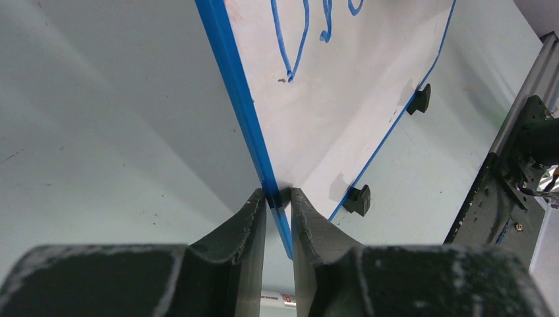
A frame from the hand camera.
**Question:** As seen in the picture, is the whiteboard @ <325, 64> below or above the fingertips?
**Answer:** above

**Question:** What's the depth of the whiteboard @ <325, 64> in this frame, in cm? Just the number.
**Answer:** 13

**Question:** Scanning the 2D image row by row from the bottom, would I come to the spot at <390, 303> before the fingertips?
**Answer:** yes

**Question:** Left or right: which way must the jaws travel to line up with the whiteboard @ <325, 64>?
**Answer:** right

